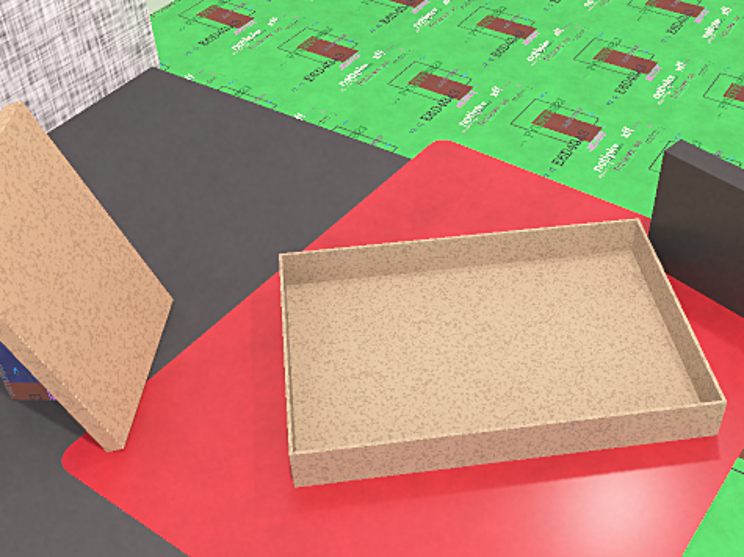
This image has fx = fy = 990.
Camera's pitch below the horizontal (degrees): 43
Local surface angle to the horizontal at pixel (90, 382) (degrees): 69
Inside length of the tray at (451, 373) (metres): 0.317
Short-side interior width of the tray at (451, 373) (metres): 0.213
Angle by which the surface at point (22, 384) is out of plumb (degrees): 0
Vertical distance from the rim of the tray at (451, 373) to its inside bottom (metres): 0.036
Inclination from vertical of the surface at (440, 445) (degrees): 1
